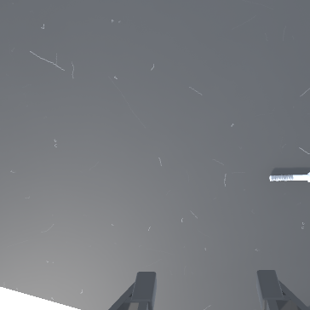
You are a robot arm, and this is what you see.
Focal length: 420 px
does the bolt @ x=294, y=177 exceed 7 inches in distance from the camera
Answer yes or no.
yes

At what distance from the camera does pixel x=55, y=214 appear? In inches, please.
About 15.4 inches from the camera.

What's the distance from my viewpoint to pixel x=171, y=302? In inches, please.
16.3 inches or so.

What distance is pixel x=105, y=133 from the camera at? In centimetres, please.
36.0 centimetres.

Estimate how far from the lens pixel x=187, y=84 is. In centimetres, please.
Maybe 33.9 centimetres.

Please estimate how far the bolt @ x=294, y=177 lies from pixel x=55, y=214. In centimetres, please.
Close to 21.5 centimetres.

